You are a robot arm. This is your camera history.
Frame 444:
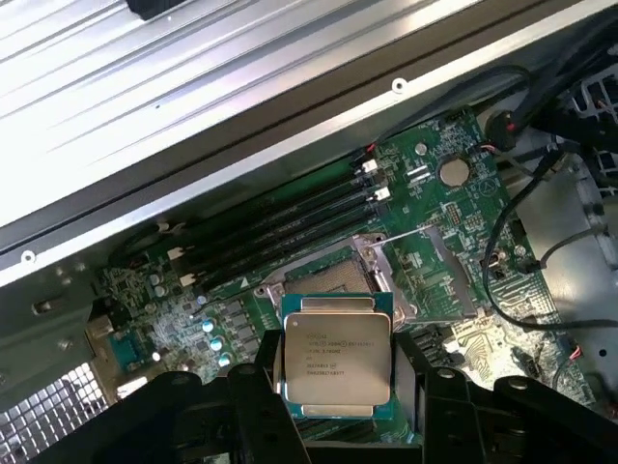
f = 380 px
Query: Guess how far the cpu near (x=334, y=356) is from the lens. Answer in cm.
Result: 13.6
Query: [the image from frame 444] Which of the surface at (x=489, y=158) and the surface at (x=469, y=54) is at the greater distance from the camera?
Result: surface at (x=489, y=158)
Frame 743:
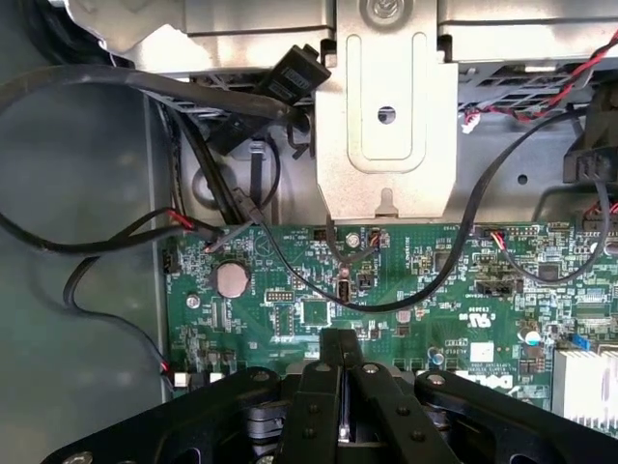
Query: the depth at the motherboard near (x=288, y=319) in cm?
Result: 22.5
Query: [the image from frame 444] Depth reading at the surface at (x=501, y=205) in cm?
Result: 27.1
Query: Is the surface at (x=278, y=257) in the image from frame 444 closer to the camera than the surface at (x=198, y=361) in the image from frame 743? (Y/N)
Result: N
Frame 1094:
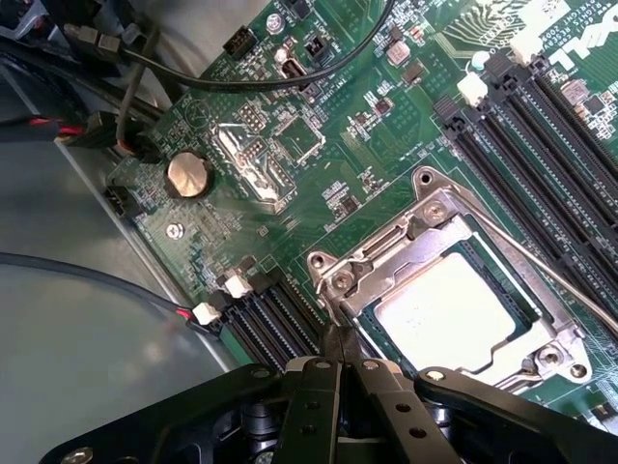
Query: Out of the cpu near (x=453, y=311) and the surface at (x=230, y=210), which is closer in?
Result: cpu near (x=453, y=311)
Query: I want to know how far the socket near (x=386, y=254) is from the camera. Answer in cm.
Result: 15.3
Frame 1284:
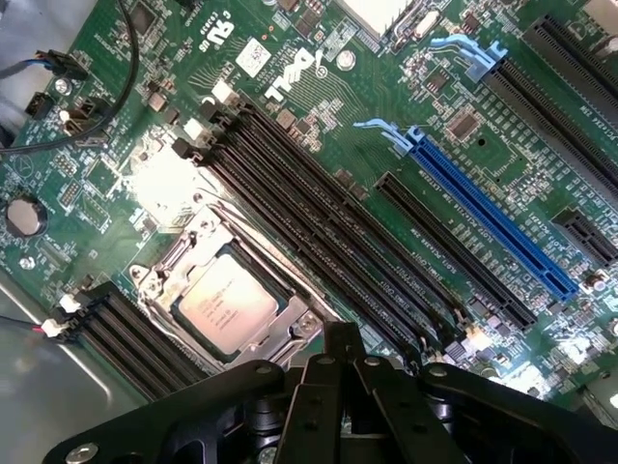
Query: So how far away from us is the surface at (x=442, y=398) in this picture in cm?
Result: 9.8
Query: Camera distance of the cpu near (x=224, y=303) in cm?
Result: 18.9
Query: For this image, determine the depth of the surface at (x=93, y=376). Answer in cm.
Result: 21.6
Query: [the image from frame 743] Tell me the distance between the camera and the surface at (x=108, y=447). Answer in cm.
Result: 7.4
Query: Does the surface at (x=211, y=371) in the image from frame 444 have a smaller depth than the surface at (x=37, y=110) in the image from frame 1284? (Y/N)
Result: N
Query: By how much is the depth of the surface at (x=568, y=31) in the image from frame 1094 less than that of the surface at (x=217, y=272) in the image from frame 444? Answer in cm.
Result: 14.7
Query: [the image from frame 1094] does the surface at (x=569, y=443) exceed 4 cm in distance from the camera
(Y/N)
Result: Y
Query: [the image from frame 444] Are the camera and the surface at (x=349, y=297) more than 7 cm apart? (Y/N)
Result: Y
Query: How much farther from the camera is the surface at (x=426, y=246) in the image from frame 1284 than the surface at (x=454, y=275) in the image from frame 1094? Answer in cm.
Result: 2.6
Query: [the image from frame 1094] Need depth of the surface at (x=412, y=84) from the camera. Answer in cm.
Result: 14.7
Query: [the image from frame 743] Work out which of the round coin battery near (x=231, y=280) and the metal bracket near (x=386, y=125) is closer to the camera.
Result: metal bracket
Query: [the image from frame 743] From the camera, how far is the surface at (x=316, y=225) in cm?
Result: 21.8
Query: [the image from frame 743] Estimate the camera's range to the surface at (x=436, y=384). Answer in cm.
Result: 10.2
